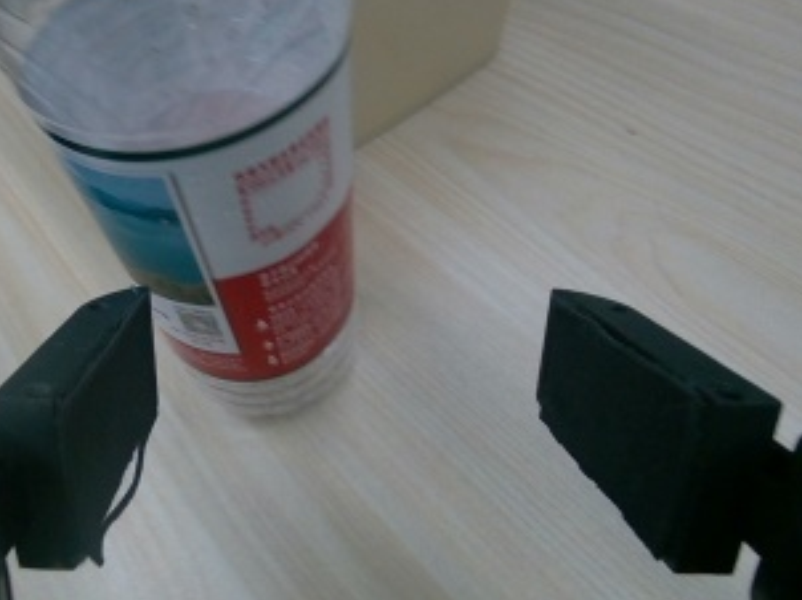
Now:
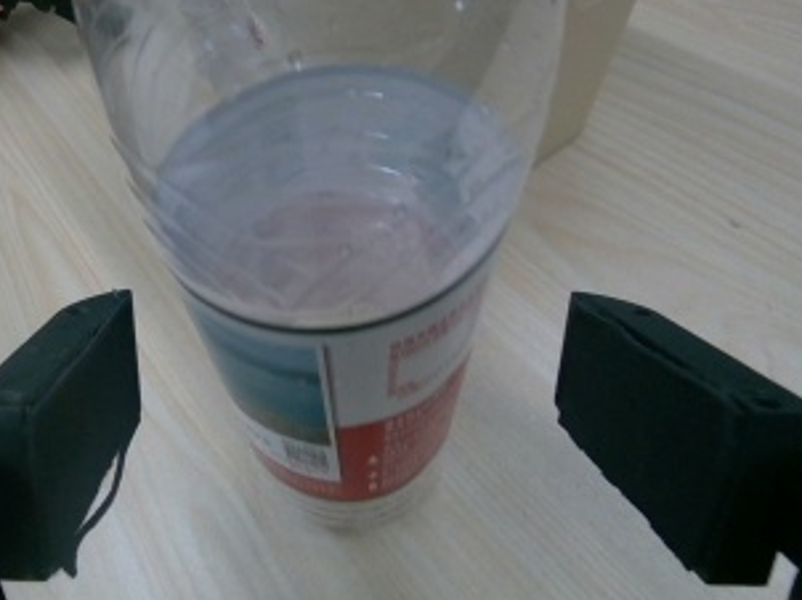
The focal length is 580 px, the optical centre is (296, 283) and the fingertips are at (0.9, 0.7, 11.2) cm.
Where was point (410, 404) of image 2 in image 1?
[280, 256]
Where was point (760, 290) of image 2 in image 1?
[650, 189]
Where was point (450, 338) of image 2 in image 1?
[301, 179]
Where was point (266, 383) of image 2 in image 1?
[137, 232]
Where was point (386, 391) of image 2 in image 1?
[247, 234]
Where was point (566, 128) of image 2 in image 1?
[477, 49]
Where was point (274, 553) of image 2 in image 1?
[199, 446]
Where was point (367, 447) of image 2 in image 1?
[251, 306]
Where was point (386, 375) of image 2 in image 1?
[241, 213]
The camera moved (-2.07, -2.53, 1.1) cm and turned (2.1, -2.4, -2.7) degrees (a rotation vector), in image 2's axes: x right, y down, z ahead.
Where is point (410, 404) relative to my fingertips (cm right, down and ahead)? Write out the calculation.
Same point in image 1: (280, 256)
Lens distortion: small
Corrected for the turn = (280, 256) rotated by (-2.1, 2.4, 2.7) degrees = (305, 277)
Disparity in y = 277 − 404 = -127 px
Pixels from centre = 277 − 283 = -6 px
Depth = (focal length × move down − pixels from centre × move ahead) / disparity = (580 × (-2.53) − (-6) × 1.1) / (-127) = (-1467.4 − (-6.6)) / (-127) = -1460.8 / (-127) = 11.5 cm
Right of the camera = (x − centre x) × depth / focal length = (410 − 296) × 11.5 / 580 = 2.3 cm
Down from the camera = (y − centre y) × depth / focal length = (404 − 283) × 11.5 / 580 = 2.4 cm
From the fingertips = (right, down, depth) − fingertips = (2.3, 2.4, 11.5) − (0.9, 0.7, 11.2) = (1.4, 1.7, 0.3) cm
Between the fingers? maybe
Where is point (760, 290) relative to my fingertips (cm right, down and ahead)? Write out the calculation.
Same point in image 1: (650, 189)
Lens distortion: small
Corrected for the turn = (650, 189) rotated by (-2.1, 2.4, 2.7) degrees = (686, 226)
Disparity in x = 686 − 760 = -74 px
Pixels from centre = 686 − 296 = 390 px
Depth = (focal length × move right − pixels from centre × move ahead) / disparity = (580 × (-2.07) − 390 × 1.1) / (-74) = (-1200.6 − 429) / (-74) = -1629.6 / (-74) = 22.0 cm
Right of the camera ≈ 17.8 cm
Down from the camera ≈ 0.3 cm
From the fingertips = (right, down, depth) − fingertips = (17.8, 0.3, 22.0) − (0.9, 0.7, 11.2) = (16.9, -0.4, 10.8) cm
Between the fingers? no
